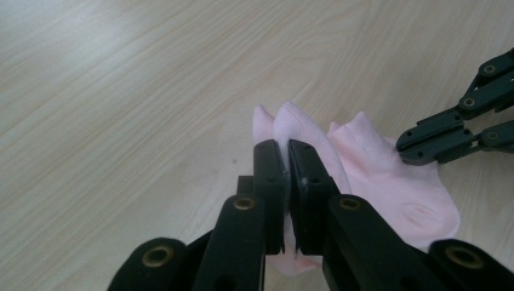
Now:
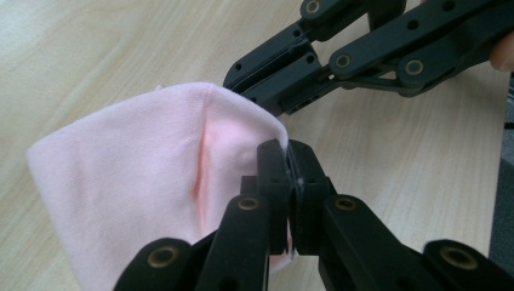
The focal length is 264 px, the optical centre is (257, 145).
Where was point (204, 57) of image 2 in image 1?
[366, 95]
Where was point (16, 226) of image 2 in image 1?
hidden
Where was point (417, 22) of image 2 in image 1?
moved
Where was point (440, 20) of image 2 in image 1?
out of view
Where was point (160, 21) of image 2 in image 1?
[336, 68]
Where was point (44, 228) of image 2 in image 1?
hidden
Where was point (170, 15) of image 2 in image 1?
[342, 64]
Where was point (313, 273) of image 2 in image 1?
hidden
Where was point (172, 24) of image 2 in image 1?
[344, 71]
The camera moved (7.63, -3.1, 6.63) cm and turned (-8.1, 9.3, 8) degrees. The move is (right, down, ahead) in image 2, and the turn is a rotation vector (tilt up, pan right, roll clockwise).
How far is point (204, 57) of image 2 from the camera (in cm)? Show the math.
In image 1: (366, 95)
Lens distortion: small
With the camera's turn undone = (366, 95) rotated by (8.1, -9.3, -8) degrees = (312, 47)
Parallax in x = 312 - 204 = 108 px
Pixels from centre = 312 - 257 = 55 px
Depth = (focal length × move right - pixels from centre × move ahead) / parallax = (264 × 7.63 - 55 × 6.63) / 108 = (2014.32 - 364.65) / 108 = 1649.67 / 108 = 15.3 cm
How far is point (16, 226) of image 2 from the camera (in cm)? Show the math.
In image 1: hidden, so can't triangulate
Estimated depth ≈ 11.0 cm
